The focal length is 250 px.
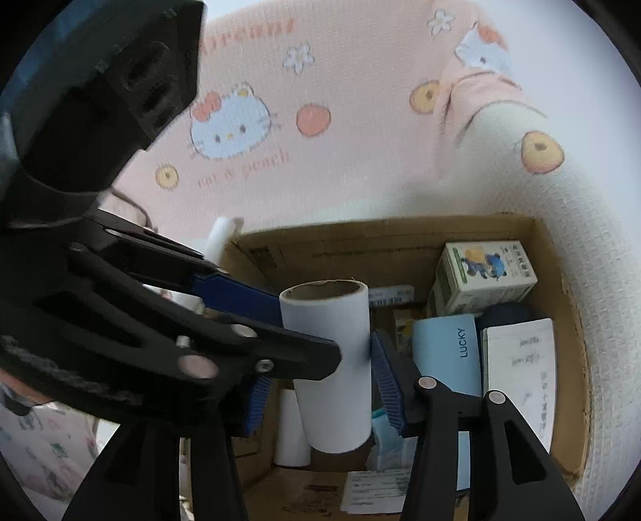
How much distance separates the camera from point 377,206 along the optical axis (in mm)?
370

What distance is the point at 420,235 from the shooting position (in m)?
0.209

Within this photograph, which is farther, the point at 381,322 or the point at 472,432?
the point at 381,322

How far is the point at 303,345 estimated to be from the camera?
0.086 m

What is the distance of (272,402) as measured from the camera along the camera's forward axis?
0.260 meters

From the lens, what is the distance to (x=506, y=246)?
0.197m

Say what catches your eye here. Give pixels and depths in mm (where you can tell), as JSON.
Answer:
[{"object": "open cardboard box", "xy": [361, 240], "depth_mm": 220}, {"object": "white cardboard tube", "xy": [327, 316], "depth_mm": 101}, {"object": "light-blue carton", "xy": [448, 352]}]

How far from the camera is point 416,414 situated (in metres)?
0.065

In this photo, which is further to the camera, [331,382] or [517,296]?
[517,296]

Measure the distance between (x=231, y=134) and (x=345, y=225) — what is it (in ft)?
1.264

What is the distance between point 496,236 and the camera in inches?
7.93

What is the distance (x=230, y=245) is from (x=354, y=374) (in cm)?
17.2

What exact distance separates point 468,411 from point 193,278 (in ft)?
0.454

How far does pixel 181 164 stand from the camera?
45.0 centimetres

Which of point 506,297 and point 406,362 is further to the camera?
point 506,297

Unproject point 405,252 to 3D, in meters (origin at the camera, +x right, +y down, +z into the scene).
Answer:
(0.081, -0.016, 0.227)

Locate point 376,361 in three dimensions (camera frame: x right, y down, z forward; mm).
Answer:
(25, 41, 103)

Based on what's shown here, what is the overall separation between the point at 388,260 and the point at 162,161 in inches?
20.38
